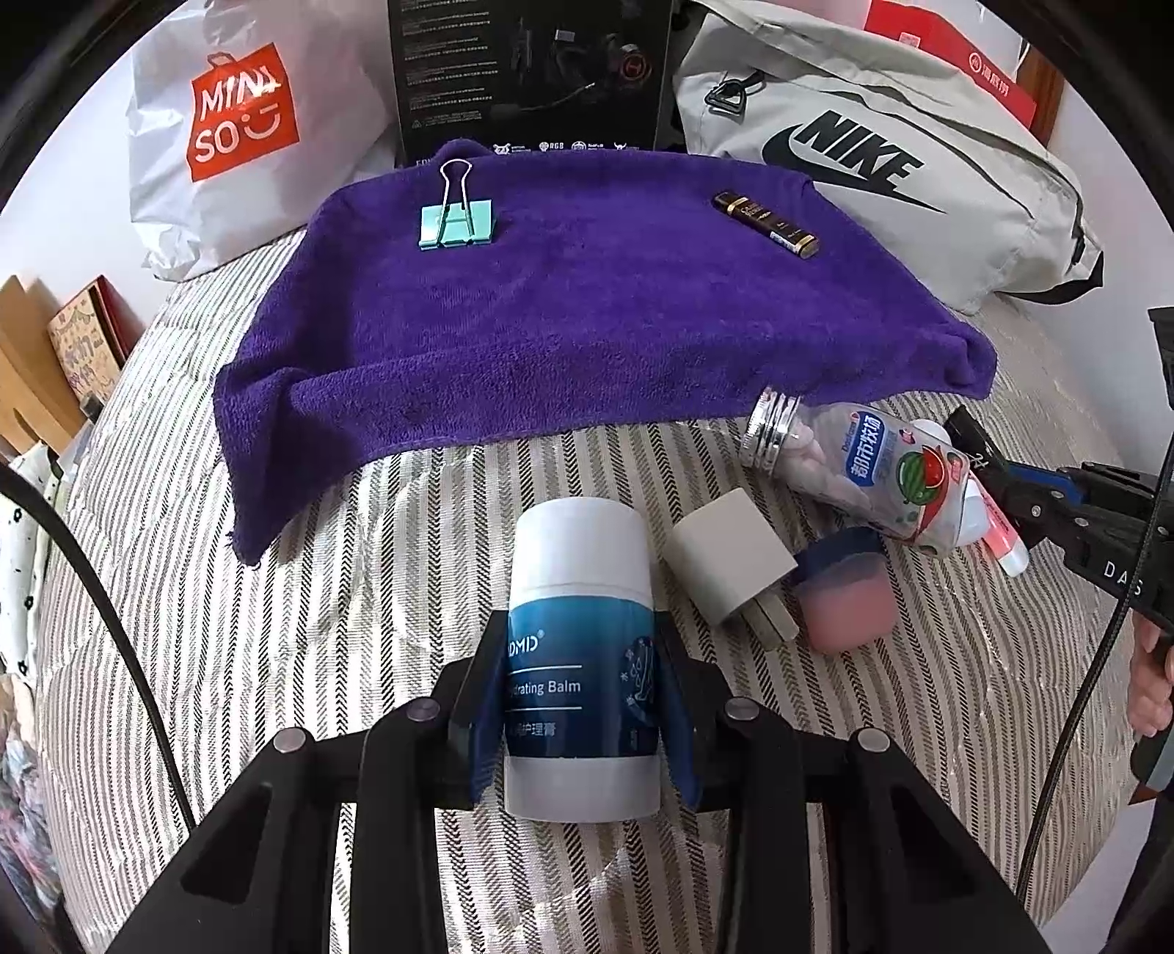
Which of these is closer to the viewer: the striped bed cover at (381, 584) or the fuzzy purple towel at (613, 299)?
striped bed cover
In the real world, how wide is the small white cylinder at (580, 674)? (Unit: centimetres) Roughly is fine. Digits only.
3
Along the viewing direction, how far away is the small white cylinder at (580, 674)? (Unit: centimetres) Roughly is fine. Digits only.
9
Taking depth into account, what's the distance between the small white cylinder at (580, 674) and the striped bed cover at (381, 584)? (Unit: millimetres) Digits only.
78
